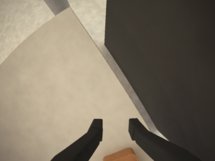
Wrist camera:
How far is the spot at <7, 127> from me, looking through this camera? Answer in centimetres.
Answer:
28.7 cm or so.
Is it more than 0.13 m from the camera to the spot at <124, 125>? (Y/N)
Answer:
Y.
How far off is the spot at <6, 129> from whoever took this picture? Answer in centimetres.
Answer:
About 28.7 cm from the camera.
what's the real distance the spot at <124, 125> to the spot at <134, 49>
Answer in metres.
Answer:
Looks like 0.302 m.
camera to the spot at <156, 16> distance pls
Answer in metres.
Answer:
0.217 m.
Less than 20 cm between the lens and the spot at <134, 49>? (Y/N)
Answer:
N.
